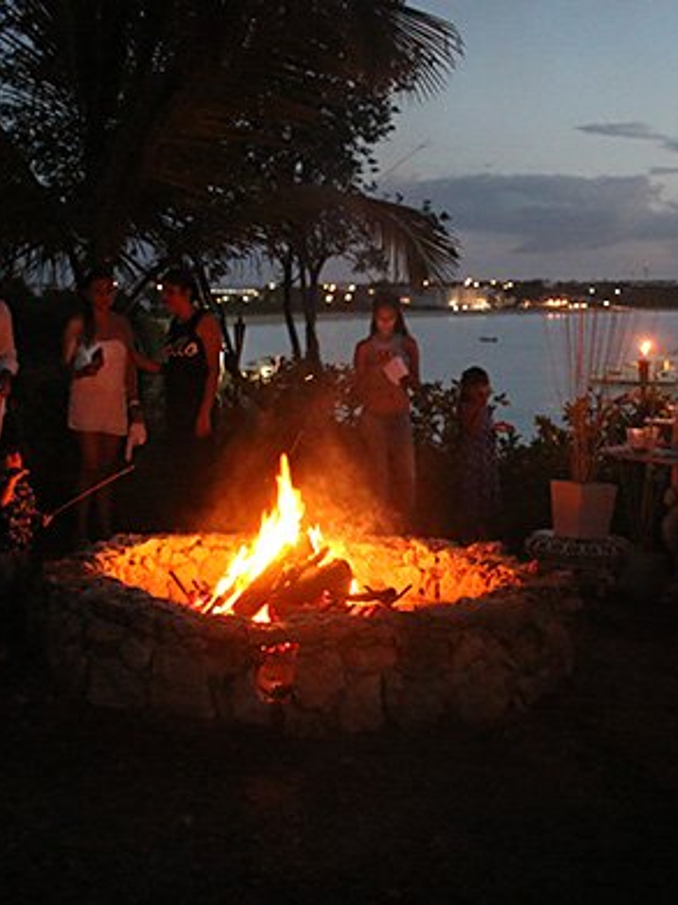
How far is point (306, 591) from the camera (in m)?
6.62
